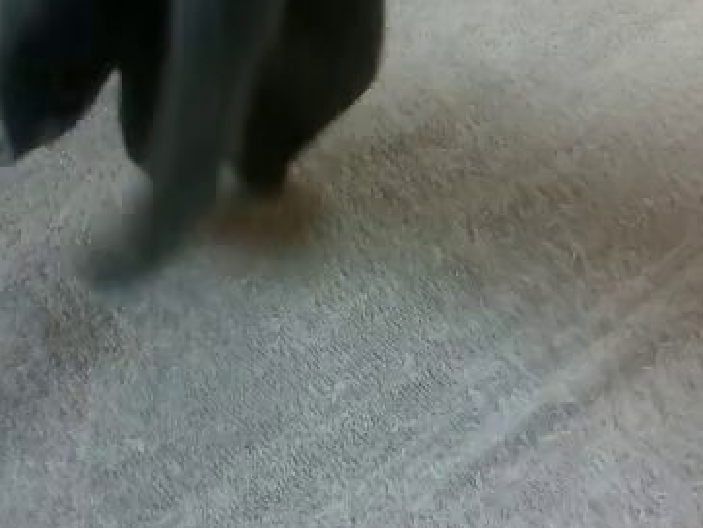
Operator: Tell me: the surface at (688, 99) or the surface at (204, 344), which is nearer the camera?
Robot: The surface at (204, 344) sits closer.
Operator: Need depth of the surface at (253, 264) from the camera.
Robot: Maybe 42.9 cm.
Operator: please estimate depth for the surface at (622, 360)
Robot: Roughly 44.3 cm from the viewpoint.
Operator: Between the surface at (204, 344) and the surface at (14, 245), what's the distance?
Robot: Roughly 7.5 cm in a straight line.
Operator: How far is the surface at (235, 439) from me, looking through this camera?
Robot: Approximately 39.2 cm.
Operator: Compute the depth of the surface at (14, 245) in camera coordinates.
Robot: It's 41.4 cm away.
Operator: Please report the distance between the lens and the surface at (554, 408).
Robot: It's about 42.5 cm away.
